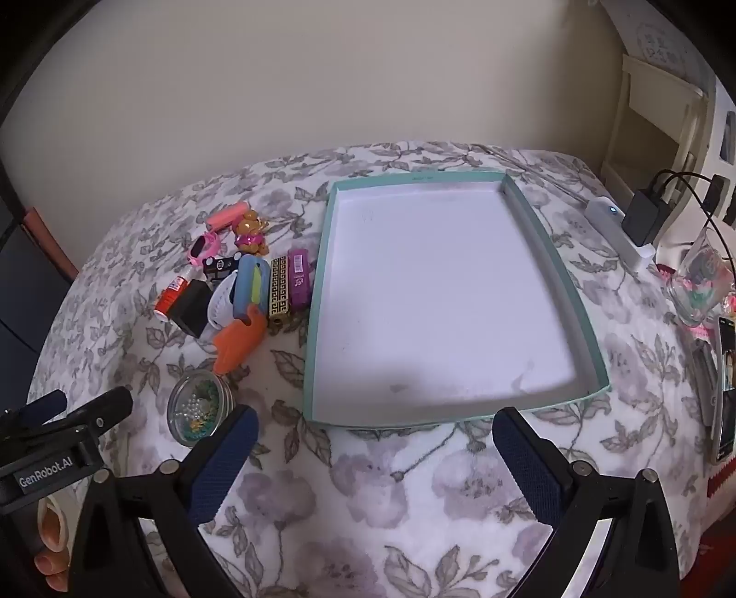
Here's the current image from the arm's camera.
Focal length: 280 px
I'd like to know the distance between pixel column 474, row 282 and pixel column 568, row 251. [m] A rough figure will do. 0.14
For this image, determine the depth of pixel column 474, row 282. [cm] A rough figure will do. 26
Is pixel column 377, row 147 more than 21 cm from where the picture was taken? yes
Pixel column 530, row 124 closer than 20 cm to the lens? no
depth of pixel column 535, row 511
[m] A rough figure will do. 0.06
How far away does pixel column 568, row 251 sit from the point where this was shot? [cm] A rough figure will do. 27
